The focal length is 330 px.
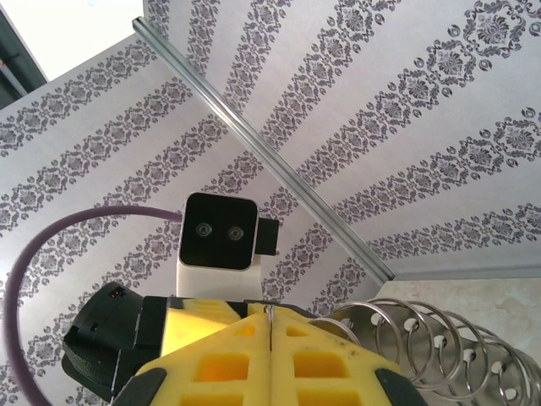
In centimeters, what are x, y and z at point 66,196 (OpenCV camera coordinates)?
(-45.8, -2.2, 73.9)

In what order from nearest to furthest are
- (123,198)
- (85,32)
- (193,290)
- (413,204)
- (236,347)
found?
(236,347), (193,290), (413,204), (123,198), (85,32)

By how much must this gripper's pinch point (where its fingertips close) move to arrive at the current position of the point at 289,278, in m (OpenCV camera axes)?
(0.047, 0.149, 0.756)

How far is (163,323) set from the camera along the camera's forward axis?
0.17 metres

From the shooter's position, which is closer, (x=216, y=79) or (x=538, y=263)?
(x=538, y=263)

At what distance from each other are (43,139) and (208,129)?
1.239 ft

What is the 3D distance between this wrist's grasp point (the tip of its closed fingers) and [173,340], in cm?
4.0

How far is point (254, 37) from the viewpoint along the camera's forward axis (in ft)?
2.11

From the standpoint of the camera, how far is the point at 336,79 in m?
0.57

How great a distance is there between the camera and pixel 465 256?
2.139ft

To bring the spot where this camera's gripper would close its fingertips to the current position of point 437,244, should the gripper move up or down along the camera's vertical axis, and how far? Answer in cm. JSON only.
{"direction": "down", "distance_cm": 4.3}

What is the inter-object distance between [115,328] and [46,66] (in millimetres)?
2543

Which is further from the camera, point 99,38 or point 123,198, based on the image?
point 99,38

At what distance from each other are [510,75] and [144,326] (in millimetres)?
463

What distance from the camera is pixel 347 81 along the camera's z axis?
56.0cm

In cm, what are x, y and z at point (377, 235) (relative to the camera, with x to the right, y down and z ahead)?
(26.5, 7.2, 82.4)

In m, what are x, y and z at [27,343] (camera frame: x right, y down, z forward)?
(-0.490, 0.276, 0.662)

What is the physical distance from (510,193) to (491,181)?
31 mm

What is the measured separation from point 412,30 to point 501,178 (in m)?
0.25

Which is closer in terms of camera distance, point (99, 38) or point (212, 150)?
point (212, 150)

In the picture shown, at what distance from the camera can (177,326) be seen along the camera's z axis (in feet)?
0.37

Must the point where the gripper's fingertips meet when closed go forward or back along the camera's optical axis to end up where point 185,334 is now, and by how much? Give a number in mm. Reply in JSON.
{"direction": "forward", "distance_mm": 18}

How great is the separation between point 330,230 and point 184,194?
39.4cm

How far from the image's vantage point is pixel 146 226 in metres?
0.78

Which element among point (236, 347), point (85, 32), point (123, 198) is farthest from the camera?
point (85, 32)

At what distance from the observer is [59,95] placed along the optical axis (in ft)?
2.56

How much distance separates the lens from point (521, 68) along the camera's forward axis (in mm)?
375
